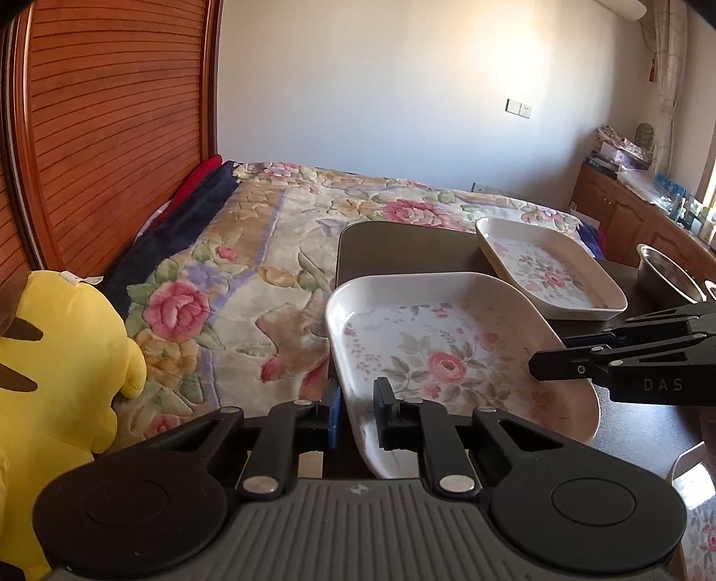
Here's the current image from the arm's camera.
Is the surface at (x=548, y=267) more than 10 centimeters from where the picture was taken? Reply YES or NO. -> YES
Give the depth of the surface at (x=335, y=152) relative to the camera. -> 178.9 centimeters
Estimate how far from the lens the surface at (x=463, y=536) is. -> 4.5 centimeters
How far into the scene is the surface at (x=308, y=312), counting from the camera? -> 58.1 centimeters
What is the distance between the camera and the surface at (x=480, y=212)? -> 112.7 centimeters
